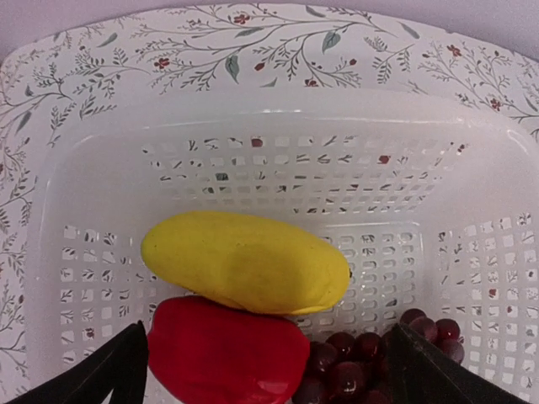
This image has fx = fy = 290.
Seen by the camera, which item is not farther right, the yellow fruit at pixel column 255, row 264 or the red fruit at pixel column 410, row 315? the yellow fruit
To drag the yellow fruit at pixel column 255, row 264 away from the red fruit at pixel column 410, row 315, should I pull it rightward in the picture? no
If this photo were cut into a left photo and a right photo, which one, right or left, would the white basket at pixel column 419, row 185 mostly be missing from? left
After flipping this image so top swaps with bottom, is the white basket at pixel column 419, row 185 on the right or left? right
